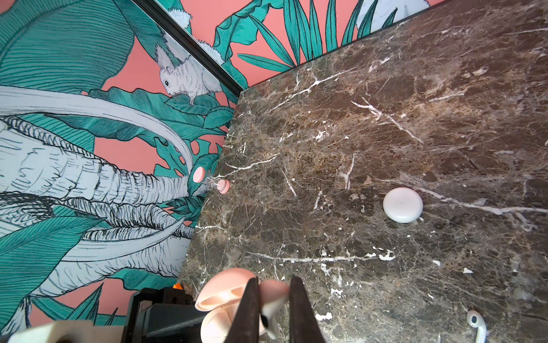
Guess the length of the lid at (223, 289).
43 mm
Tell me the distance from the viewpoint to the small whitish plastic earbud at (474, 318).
212 mm
